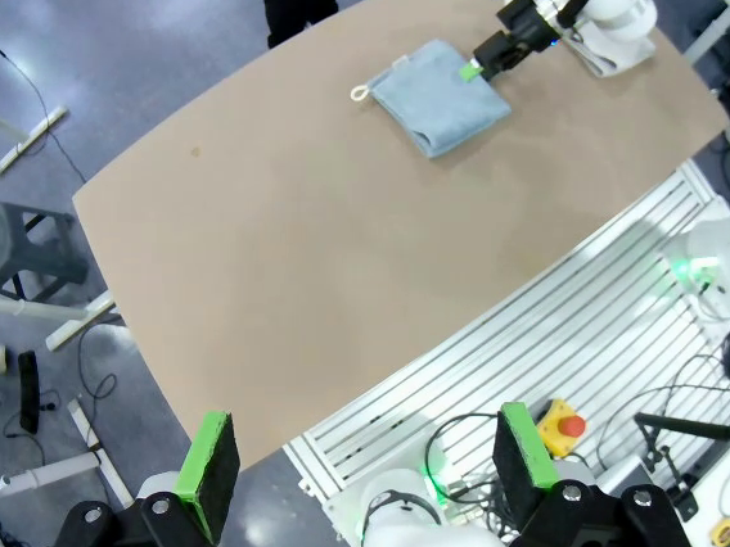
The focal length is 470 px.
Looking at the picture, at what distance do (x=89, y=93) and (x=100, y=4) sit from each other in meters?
0.613

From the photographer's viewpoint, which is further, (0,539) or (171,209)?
(0,539)

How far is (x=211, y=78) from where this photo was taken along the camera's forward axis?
1778 mm

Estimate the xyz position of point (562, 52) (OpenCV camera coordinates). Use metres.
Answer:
(0.369, -0.420, 0.759)

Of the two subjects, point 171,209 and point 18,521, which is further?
point 18,521

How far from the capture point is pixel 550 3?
0.564m

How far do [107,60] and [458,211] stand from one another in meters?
2.006

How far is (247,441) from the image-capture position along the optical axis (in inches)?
26.78

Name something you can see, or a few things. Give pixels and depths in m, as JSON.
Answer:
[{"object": "blue towel", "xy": [440, 86], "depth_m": 0.756}]

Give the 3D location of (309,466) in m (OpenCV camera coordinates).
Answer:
(-0.103, 0.353, 0.801)

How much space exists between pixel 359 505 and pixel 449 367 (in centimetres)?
29.7

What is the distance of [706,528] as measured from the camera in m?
0.672

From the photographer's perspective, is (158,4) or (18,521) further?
(158,4)

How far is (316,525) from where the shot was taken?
59.46 inches

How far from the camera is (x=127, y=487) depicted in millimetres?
1535

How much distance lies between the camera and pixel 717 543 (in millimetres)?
647

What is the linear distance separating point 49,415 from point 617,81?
87.16 inches

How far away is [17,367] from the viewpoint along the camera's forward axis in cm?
163.2
